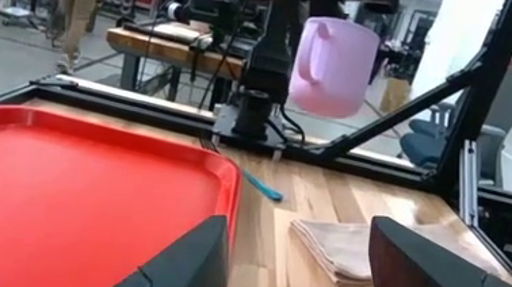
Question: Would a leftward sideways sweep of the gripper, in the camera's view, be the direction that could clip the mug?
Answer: no

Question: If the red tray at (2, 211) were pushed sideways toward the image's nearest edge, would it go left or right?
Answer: left

